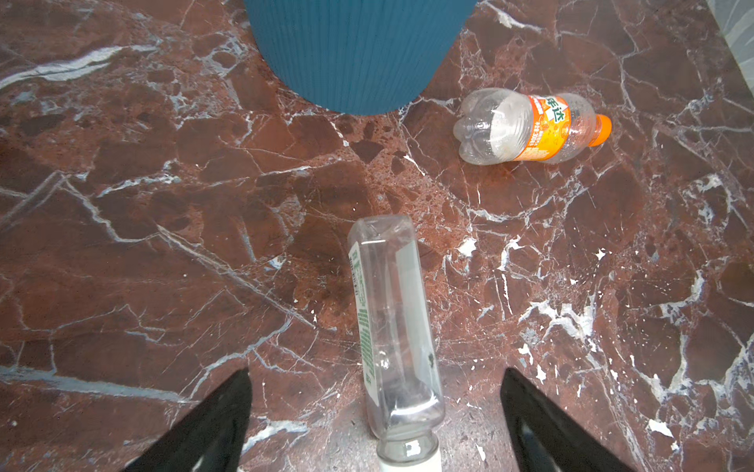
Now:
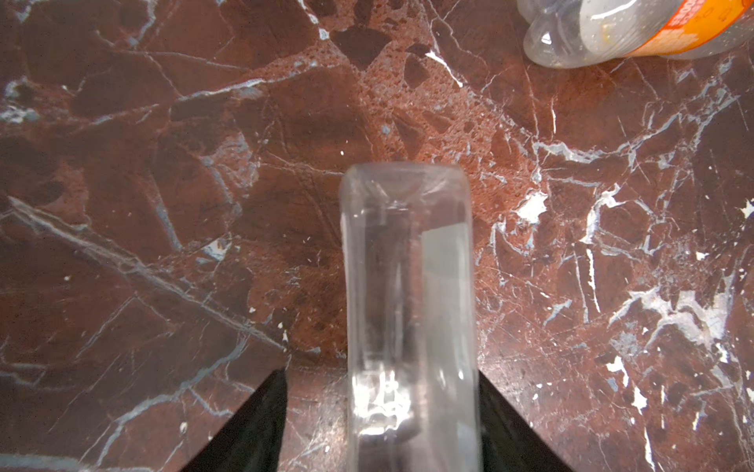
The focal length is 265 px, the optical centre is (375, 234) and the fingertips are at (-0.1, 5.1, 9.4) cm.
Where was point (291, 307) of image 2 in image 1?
[320, 300]
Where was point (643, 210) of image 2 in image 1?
[535, 251]
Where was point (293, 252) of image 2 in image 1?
[323, 266]
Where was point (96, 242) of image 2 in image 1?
[205, 254]
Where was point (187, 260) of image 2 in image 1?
[258, 268]
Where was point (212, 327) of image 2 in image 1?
[270, 311]
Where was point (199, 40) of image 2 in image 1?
[275, 143]
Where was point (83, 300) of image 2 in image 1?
[193, 289]
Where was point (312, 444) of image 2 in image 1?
[328, 391]
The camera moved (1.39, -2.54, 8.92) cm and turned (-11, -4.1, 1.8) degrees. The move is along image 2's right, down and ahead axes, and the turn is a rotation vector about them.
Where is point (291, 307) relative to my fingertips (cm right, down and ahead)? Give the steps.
In image 1: (320, 300)
Lens distortion: small
Without the rotation = (320, 300) rotated by (11, 4.1, -1.8) degrees = (342, 249)
Disparity in y = 249 − 307 = -58 px
Pixels from centre = 249 − 234 = 15 px
Depth = (focal length × move down − pixels from centre × move ahead) ÷ disparity = (265 × (-2.54) − 15 × 8.92) ÷ (-58) = (-673.1 − 133.8) ÷ (-58) = -806.9 ÷ (-58) = 13.9 cm
Right of the camera ≈ -4.4 cm
Down from the camera ≈ 3.6 cm
Offset = (right, down, depth) − fingertips = (-4.4, 3.6, 13.9) − (-0.1, 5.1, 9.4) = (-4.3, -1.5, 4.5) cm
Between the fingers? no
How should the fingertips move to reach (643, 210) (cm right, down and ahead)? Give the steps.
In image 1: (535, 251)
Lens distortion: small
Without the rotation = (535, 251) rotated by (11, 4.1, -1.8) degrees = (563, 194)
Disparity in x = 563 − 643 = -80 px
Pixels from centre = 563 − 375 = 188 px
Depth = (focal length × move right − pixels from centre × move ahead) ÷ disparity = (265 × 1.39 − 188 × 8.92) ÷ (-80) = (368.35 − 1676.96) ÷ (-80) = -1308.61 ÷ (-80) = 16.4 cm
Right of the camera = (x − centre x) × depth ÷ focal length = (643 − 375) × 16.4 ÷ 265 = 16.6 cm
Down from the camera = (y − centre y) × depth ÷ focal length = (210 − 234) × 16.4 ÷ 265 = -1.5 cm
Offset = (right, down, depth) − fingertips = (16.6, -1.5, 16.4) − (-0.1, 5.1, 9.4) = (16.7, -6.6, 7.0) cm
Between the fingers? no
